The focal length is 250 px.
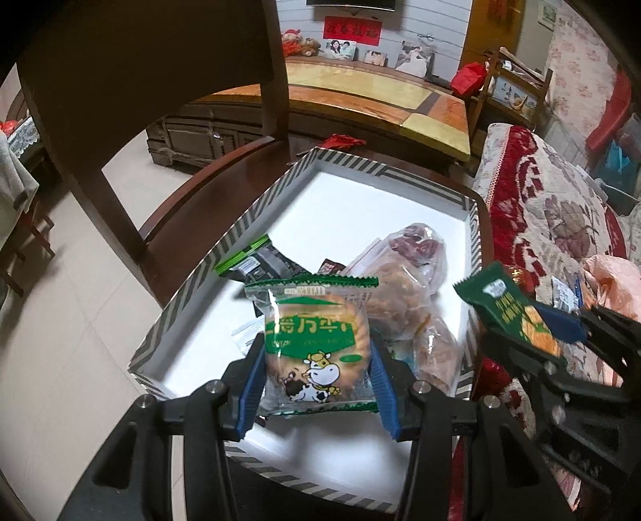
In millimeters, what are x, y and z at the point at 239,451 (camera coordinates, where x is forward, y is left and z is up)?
(117, 48, -107)

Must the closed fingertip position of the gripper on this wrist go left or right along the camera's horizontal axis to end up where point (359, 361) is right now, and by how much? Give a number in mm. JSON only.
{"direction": "right", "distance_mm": 18}

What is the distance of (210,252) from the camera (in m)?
0.187

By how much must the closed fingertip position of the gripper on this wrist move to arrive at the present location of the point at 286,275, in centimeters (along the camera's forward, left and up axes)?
(6.4, 2.4, 3.5)

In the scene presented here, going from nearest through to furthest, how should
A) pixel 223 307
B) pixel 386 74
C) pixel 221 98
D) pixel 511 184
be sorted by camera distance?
pixel 223 307
pixel 511 184
pixel 221 98
pixel 386 74

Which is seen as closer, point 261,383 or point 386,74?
point 261,383

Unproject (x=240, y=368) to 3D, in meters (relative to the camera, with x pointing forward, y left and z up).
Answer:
(0.087, 0.030, -0.035)

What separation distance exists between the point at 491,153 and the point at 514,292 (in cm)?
54.9

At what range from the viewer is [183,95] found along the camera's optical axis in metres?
0.200

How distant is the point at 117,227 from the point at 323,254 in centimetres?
22.1

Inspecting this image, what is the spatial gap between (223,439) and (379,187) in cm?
31.2

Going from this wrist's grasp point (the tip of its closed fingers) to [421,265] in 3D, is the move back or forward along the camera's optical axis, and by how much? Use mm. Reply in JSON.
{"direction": "forward", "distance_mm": 55}

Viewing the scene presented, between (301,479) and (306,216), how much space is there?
244 mm

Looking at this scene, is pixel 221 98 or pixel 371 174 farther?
pixel 221 98

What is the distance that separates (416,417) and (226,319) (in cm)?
16.8

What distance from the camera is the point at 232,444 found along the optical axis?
0.399 ft

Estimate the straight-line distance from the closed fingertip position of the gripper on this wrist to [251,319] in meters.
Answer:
0.083

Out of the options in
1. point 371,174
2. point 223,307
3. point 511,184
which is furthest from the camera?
point 511,184

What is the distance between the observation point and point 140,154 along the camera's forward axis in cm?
118.8

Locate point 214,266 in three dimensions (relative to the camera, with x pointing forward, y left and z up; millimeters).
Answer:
(199, 88, 8)

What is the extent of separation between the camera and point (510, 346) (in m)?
0.093

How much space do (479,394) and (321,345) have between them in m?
0.195

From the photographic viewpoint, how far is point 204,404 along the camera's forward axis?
0.212 ft

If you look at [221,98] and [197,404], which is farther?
[221,98]

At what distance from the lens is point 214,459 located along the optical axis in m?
0.046

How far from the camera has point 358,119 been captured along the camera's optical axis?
0.467m

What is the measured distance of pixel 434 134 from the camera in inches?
16.77
